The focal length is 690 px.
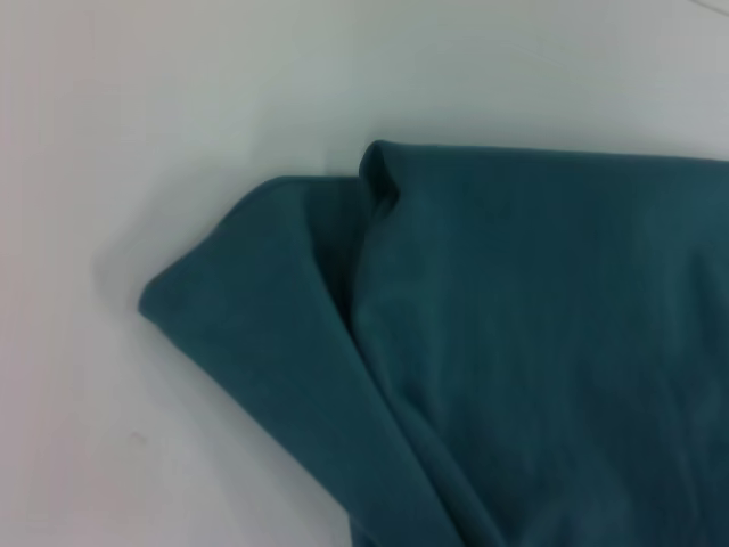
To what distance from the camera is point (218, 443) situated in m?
0.196

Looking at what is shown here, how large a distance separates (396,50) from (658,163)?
0.124 metres

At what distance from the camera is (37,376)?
0.594 ft

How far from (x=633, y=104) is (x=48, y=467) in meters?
0.276

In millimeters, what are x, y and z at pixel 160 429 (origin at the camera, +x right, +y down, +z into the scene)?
(-54, 41, 190)

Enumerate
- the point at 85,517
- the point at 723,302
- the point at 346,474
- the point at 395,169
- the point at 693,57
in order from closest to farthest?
the point at 85,517 < the point at 346,474 < the point at 395,169 < the point at 723,302 < the point at 693,57

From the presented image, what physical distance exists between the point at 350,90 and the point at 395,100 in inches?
0.73

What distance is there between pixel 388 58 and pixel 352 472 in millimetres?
150

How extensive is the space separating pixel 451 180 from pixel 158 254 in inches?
4.23

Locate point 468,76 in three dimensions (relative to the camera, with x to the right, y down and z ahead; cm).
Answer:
(4.4, -8.0, 27.5)

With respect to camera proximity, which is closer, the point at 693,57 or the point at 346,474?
the point at 346,474

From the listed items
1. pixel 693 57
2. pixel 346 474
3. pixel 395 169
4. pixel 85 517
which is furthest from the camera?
pixel 693 57

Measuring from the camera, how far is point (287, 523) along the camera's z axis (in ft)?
0.650

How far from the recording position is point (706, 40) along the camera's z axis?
1.163 ft

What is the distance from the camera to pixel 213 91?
225mm

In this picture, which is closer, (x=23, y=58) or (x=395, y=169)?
(x=23, y=58)

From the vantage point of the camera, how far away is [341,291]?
0.727 feet

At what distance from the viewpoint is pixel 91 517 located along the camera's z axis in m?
0.177

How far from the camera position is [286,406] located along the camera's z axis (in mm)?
202

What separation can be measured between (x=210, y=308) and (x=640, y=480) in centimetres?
16.7

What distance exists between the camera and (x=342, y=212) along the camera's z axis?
0.231m

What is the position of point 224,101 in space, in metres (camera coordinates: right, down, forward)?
(-0.043, -0.057, 0.226)

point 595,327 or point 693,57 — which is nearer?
point 595,327
